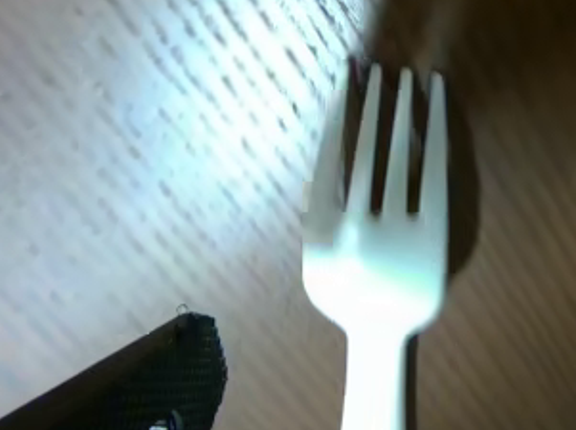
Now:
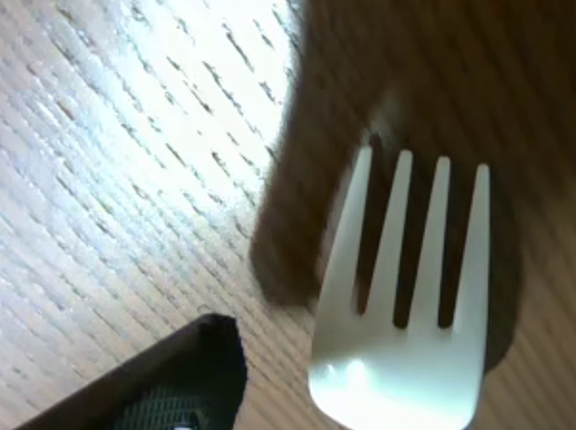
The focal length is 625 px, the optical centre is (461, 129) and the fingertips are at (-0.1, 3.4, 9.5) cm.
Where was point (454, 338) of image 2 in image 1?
[421, 222]
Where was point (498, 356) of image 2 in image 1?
[464, 251]
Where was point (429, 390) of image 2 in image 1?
[404, 276]
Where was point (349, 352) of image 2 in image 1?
[335, 240]
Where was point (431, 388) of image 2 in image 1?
[406, 274]
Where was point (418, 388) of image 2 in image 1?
[395, 274]
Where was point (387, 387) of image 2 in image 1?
[368, 270]
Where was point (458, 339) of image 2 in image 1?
[424, 223]
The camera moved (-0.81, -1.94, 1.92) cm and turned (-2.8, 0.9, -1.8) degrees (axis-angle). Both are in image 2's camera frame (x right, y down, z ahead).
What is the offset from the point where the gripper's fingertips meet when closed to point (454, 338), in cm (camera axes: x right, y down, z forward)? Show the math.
In image 1: (421, 222)
Lens distortion: small
With the camera's turn undone = (421, 222) rotated by (2.8, -0.9, 1.8) degrees = (409, 190)
Disparity in y = 190 - 338 = -148 px
Pixels from centre = 190 - 129 = 61 px
Depth = (focal length · move down - pixels from centre · move ahead) / disparity = (625 · (-1.94) - 61 · 1.92) / (-148) = (-1212.5 - 117.12) / (-148) = -1329.62 / (-148) = 9.0 cm
Right of the camera = (x - centre x) · depth / focal length = (454 - 461) · 9.0 / 625 = -0.1 cm
Down from the camera = (y - centre y) · depth / focal length = (338 - 129) · 9.0 / 625 = 3.0 cm
From the fingertips = (right, down, depth) - fingertips = (-0.1, 3.0, 9.0) - (-0.1, 3.4, 9.5) = (0.0, -0.4, -0.5) cm
Between the fingers? yes
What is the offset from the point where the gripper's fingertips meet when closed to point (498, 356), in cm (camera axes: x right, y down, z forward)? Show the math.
In image 1: (464, 251)
Lens distortion: small
With the camera's turn undone = (464, 251) rotated by (2.8, -0.9, 1.8) degrees = (451, 219)
Disparity in y = 219 - 356 = -137 px
Pixels from centre = 219 - 129 = 90 px
Depth = (focal length · move down - pixels from centre · move ahead) / disparity = (625 · (-1.94) - 90 · 1.92) / (-137) = (-1212.5 - 172.8) / (-137) = -1385.3 / (-137) = 10.1 cm
Right of the camera = (x - centre x) · depth / focal length = (498 - 461) · 10.1 / 625 = 0.6 cm
Down from the camera = (y - centre y) · depth / focal length = (356 - 129) · 10.1 / 625 = 3.7 cm
From the fingertips = (right, down, depth) - fingertips = (0.6, 3.7, 10.1) - (-0.1, 3.4, 9.5) = (0.7, 0.3, 0.6) cm
Between the fingers? yes
